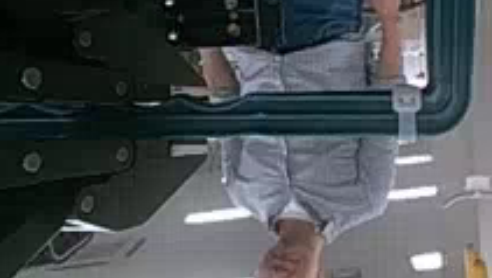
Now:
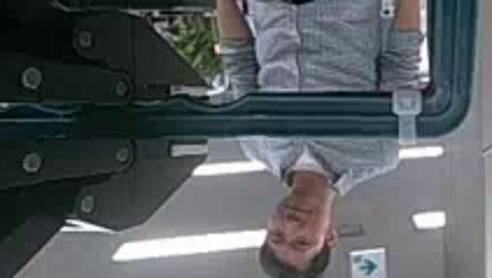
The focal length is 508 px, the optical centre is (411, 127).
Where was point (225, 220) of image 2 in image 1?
[217, 269]
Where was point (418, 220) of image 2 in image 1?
[415, 262]
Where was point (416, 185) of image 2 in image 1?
[411, 226]
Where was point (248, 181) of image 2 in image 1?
[241, 228]
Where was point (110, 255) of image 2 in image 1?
out of view
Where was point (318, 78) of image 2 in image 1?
hidden
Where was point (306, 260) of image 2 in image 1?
out of view
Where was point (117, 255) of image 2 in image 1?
out of view
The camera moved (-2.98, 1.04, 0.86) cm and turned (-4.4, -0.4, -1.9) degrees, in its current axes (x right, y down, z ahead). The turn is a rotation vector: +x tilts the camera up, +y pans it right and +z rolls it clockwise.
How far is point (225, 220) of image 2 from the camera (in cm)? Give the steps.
Match in image 1: (217, 269)
Lens distortion: small
With the camera's turn undone = (217, 269) rotated by (4.4, 0.4, 1.9) degrees = (221, 221)
Shift in x = 221 - 225 = -4 px, too small to triangulate
Depth by eye ~ 331.2 cm
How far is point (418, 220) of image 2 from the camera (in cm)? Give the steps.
Match in image 1: (415, 262)
Lens distortion: small
With the camera's turn undone = (415, 262) rotated by (4.4, 0.4, 1.9) degrees = (415, 221)
Shift in x = 415 - 418 = -3 px, too small to triangulate
Depth by eye ~ 338.4 cm
